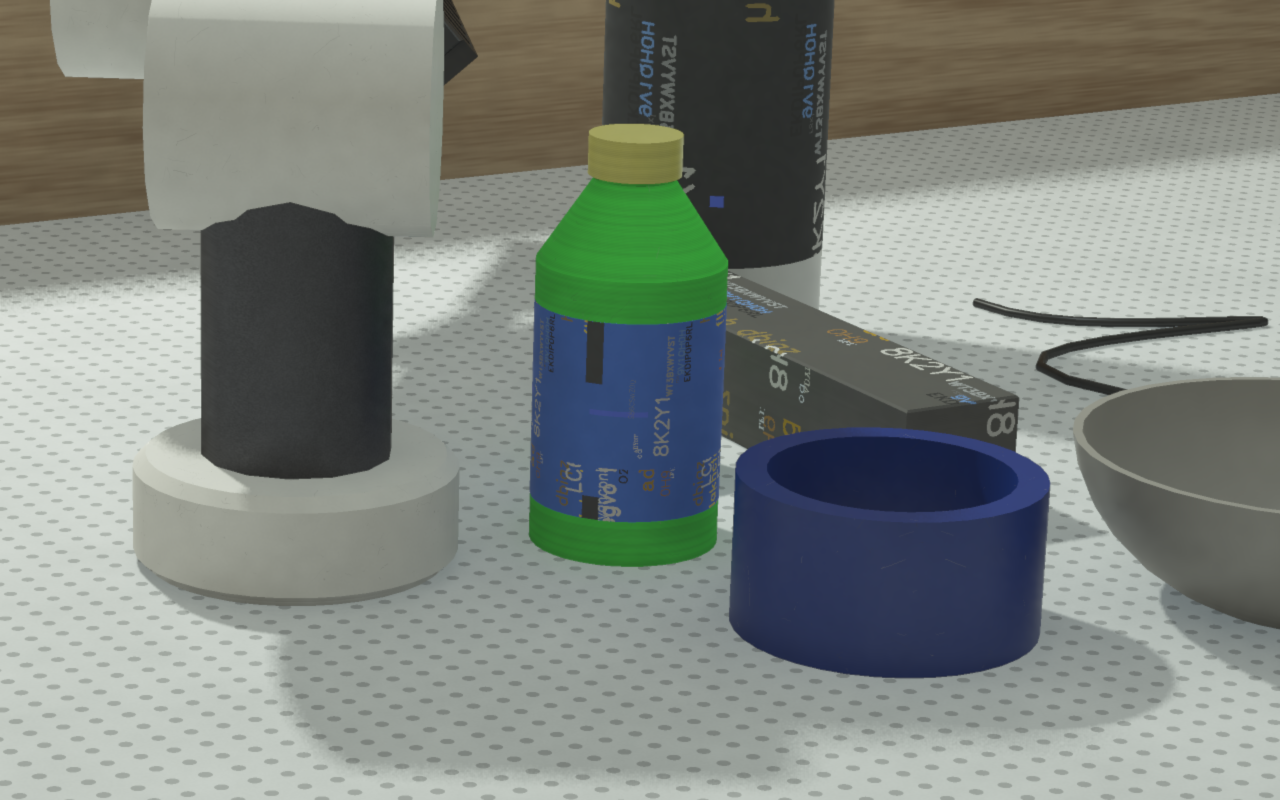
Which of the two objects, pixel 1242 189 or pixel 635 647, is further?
pixel 1242 189

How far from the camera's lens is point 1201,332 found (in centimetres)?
138.3

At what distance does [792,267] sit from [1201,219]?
13.50 inches

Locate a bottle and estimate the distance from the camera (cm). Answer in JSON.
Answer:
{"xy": [628, 363], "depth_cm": 106.4}

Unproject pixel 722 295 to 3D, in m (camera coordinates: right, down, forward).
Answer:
(0.026, -0.033, 1.079)

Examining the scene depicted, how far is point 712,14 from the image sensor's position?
1.270 meters

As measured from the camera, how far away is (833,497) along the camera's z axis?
1.066 metres

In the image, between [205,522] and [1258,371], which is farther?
[1258,371]

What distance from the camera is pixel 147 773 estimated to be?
908 mm

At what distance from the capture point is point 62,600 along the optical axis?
1.036 m

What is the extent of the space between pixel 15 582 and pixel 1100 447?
346 mm

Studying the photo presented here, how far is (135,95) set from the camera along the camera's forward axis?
1516 mm

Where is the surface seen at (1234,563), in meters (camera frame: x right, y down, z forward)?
(0.176, 0.048, 1.009)

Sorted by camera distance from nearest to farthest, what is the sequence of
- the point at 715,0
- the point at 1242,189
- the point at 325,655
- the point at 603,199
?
the point at 325,655, the point at 603,199, the point at 715,0, the point at 1242,189

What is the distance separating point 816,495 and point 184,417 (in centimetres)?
27.3

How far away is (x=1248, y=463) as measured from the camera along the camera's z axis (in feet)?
3.704

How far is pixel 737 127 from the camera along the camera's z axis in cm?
128.3

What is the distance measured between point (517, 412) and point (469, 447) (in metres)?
0.048
